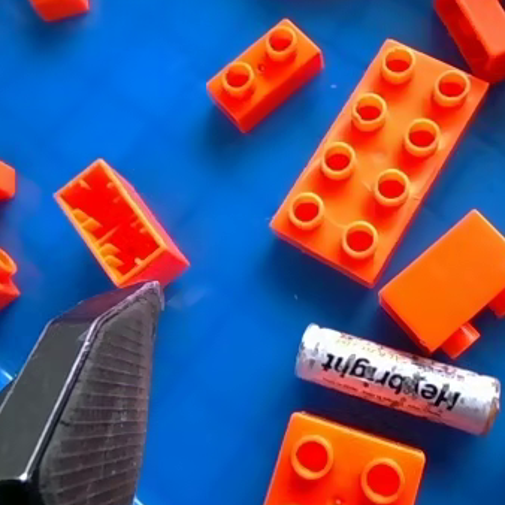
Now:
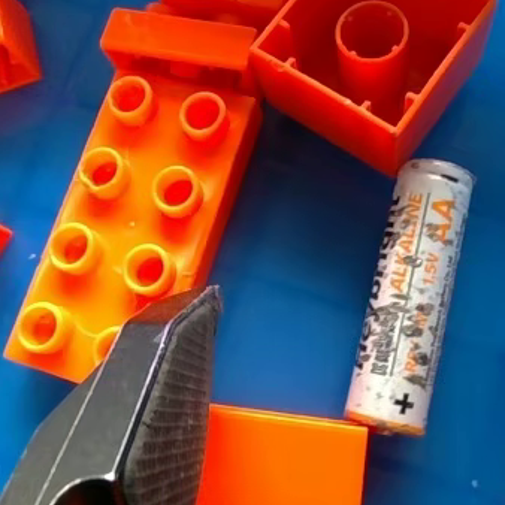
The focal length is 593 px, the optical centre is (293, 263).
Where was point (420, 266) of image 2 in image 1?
out of view
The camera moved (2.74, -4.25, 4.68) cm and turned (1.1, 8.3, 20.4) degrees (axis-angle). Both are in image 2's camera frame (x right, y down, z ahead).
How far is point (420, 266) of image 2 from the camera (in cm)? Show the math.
Match in image 1: out of view, so can't triangulate
Depth by eye ≈ 10.5 cm
